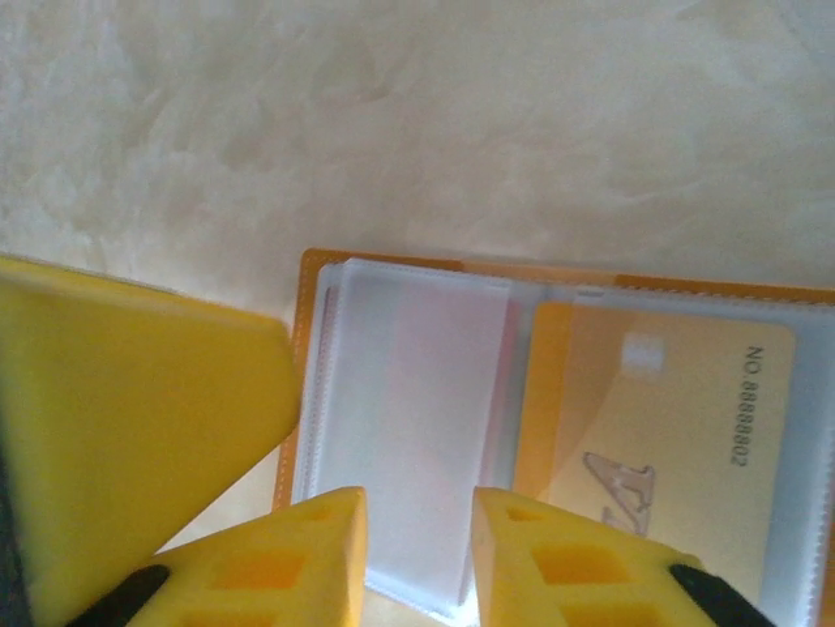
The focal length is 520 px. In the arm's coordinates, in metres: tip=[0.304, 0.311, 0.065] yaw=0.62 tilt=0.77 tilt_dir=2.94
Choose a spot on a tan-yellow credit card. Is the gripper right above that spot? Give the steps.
Tan-yellow credit card: at (652, 446)
Going straight down, the gripper lands at: (517, 469)
Error right in the picture ~ 0.033 m
Error up in the picture ~ 0.008 m
Picture right, in the arm's axes = (cos(yaw), sin(yaw)) = (cos(0.62), sin(0.62)) = (0.814, 0.581)
Picture up, in the arm's axes = (-sin(yaw), cos(yaw)) = (-0.581, 0.814)
Move = error right * picture right + error up * picture up = 0.033 * (0.814, 0.581) + 0.008 * (-0.581, 0.814) = (0.022, 0.026) m
New position = tip + move = (0.304, 0.311) + (0.022, 0.026) = (0.326, 0.337) m
Length of the move = sqrt(0.022**2 + 0.026**2) = 0.034 m
Lined up (within 0.02 m)? 0.034 >= 0.02, so no
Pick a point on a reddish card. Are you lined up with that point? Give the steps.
Reddish card: at (437, 406)
Going straight down, the gripper lands at: (517, 469)
Error right in the picture ~ -0.023 m
Error up in the picture ~ 0.015 m
Picture right, in the arm's axes = (cos(yaw), sin(yaw)) = (cos(0.62), sin(0.62)) = (0.814, 0.581)
Picture up, in the arm's axes = (-sin(yaw), cos(yaw)) = (-0.581, 0.814)
Move = error right * picture right + error up * picture up = -0.023 * (0.814, 0.581) + 0.015 * (-0.581, 0.814) = (-0.027, -0.001) m
New position = tip + move = (0.304, 0.311) + (-0.027, -0.001) = (0.277, 0.310) m
Length of the move = sqrt((-0.027)**2 + (-0.001)**2) = 0.027 m
Lined up (within 0.02 m)? 0.027 >= 0.02, so no
